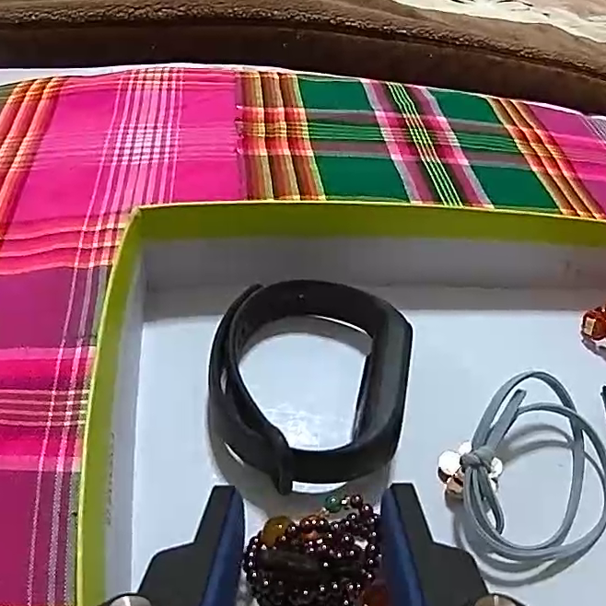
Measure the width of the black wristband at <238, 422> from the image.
Close to 2.0 inches.
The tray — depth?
7.6 inches from the camera.
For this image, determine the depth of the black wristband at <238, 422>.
That's 5.3 inches.
